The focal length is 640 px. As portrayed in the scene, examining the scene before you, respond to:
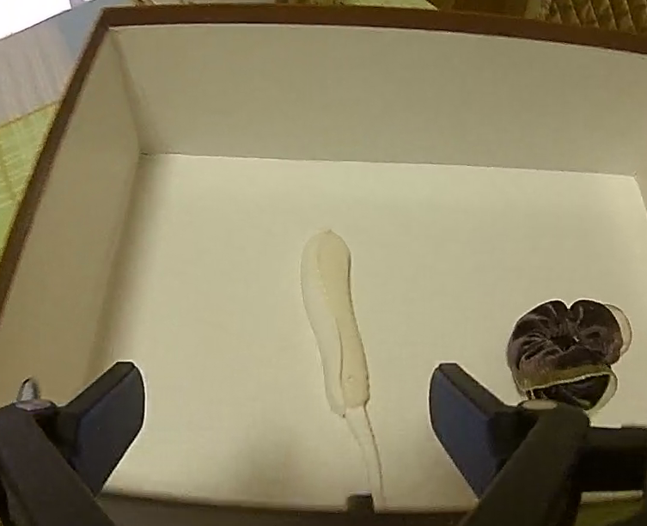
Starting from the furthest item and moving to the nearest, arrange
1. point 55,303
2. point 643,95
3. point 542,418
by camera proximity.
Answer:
point 643,95 → point 55,303 → point 542,418

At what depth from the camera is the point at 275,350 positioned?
336 millimetres

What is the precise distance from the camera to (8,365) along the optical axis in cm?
22.5

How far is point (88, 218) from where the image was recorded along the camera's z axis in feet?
1.013

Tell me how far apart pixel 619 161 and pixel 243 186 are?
25.3 cm

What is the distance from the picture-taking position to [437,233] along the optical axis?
38.1 centimetres

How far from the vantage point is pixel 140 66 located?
34.2cm

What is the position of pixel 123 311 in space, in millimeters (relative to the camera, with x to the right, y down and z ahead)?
(-111, 28, 344)

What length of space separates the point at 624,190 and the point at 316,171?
212 mm

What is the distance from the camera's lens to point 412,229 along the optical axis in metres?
0.382

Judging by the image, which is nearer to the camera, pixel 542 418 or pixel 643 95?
pixel 542 418

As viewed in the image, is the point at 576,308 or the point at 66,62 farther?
the point at 66,62

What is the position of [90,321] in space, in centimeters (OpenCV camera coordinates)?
(-12.1, 3.2, 31.9)

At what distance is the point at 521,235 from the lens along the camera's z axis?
0.382 meters

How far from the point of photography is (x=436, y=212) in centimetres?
38.9

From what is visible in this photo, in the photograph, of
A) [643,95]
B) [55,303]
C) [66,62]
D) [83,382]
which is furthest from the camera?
[66,62]

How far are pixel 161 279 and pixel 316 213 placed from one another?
0.101 m

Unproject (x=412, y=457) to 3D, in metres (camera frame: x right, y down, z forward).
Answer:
(0.044, 0.097, 0.305)

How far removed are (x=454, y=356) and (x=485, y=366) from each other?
0.018 m

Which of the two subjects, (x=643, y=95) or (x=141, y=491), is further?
(x=643, y=95)

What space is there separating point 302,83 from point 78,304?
17.3 cm

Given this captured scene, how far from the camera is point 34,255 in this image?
0.248 metres

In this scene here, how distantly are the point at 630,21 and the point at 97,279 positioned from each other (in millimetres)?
771
